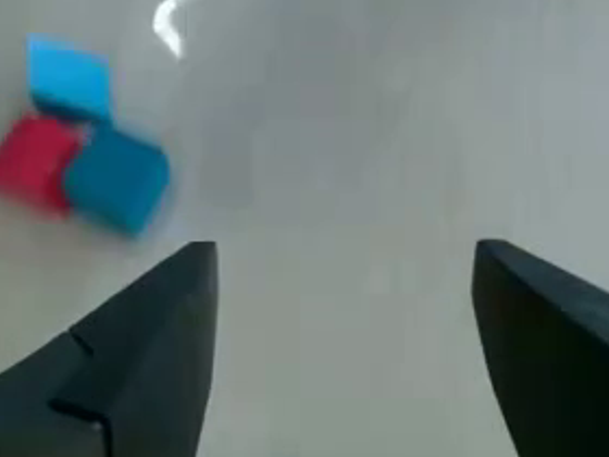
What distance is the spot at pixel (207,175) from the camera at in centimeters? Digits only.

29.5

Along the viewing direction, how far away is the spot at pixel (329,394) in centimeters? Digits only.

27.0

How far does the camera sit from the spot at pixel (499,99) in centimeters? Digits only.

32.5

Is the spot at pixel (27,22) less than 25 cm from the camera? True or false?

False

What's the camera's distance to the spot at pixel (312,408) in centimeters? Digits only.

26.8

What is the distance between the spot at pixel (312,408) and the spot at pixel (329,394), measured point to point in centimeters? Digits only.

0.8

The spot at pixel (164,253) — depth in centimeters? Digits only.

28.1

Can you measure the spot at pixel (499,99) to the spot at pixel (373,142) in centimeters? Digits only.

6.6

